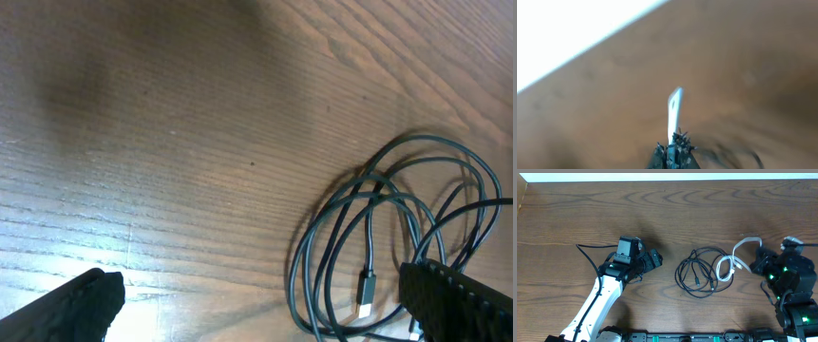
- Say the depth of pixel [666, 127].
- Looks like 17.0 inches.
- how far away is pixel [617, 23] from the camera in this shot
- Pixel [617, 23] sits about 24.7 inches away.
- Between pixel [740, 145] and pixel [546, 23], how much farther out is the latter?
- Something like 9.0 inches.
- depth from camera for pixel [602, 21]
- Estimated at 24.2 inches.
- From pixel [546, 23], how far is pixel [602, 21]?
- About 5.3 inches apart.
- what is distance of pixel [656, 54] to the camera
- Approximately 20.7 inches.
- Estimate how far pixel [740, 145] lies from pixel [731, 13] in the physical scene.
- My estimate is 10.3 inches.
